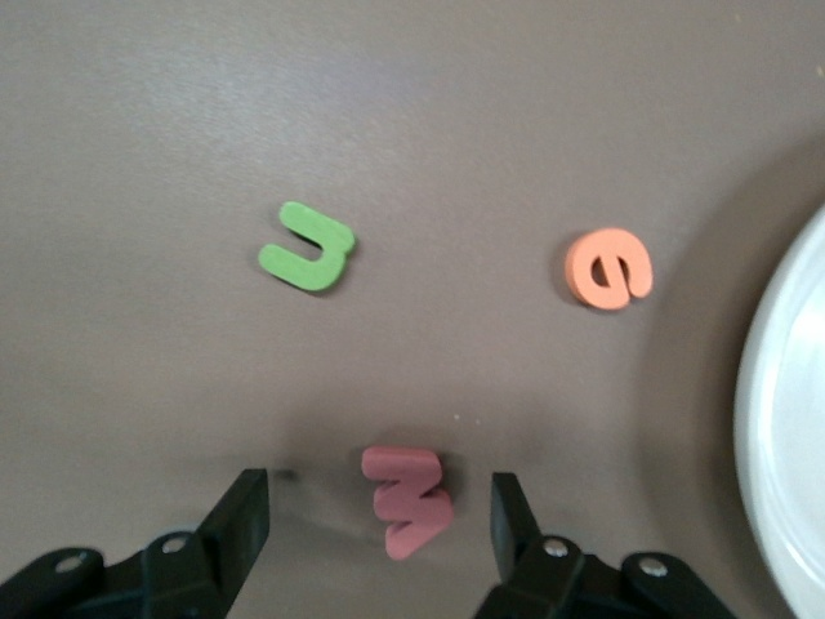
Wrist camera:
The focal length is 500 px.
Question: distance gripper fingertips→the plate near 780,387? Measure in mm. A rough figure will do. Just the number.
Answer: 134

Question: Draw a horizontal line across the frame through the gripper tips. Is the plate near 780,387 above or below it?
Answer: above

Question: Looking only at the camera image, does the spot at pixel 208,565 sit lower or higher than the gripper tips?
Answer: lower

